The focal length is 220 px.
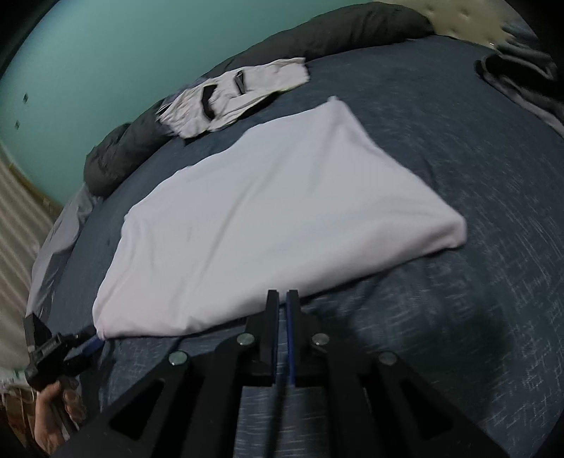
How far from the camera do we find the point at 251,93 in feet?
1.583

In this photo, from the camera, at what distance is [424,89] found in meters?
0.237

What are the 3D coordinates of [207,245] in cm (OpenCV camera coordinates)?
(-7.9, 0.1, 22.1)

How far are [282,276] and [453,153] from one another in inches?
8.43

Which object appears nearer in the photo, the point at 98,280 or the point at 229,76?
the point at 98,280

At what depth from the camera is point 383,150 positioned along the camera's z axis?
202mm

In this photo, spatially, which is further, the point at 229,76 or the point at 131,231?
the point at 229,76

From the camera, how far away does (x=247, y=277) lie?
0.176m

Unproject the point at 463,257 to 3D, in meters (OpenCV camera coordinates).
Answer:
(0.129, 0.009, 0.114)

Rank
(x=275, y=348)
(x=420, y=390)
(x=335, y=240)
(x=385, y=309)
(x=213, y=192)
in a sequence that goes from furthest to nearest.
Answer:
1. (x=213, y=192)
2. (x=335, y=240)
3. (x=385, y=309)
4. (x=275, y=348)
5. (x=420, y=390)

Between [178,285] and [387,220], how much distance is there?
20.6 cm

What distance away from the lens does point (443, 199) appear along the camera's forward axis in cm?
14.4

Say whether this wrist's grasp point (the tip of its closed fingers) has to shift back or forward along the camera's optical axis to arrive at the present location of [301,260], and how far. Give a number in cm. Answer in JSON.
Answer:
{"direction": "forward", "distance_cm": 3.0}

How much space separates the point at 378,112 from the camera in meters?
0.245

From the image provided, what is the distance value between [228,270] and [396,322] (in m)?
0.143

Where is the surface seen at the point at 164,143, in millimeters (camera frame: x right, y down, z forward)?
(-452, -390, 685)

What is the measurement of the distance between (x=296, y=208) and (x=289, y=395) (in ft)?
0.504

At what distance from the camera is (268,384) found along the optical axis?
0.219 feet

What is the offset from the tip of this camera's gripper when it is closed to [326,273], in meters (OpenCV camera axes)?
(0.029, -0.016, 0.017)

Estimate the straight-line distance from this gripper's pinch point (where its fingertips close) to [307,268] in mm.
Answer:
35

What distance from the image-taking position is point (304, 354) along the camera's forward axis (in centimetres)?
7.6

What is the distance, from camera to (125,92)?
2.298ft

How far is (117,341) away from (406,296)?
1.144 feet

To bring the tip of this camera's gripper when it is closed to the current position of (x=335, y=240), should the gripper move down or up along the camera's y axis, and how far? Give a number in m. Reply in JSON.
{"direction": "up", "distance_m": 0.039}

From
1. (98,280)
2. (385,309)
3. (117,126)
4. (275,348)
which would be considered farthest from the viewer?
(117,126)

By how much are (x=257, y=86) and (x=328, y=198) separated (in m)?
0.537

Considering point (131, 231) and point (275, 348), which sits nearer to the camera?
point (275, 348)
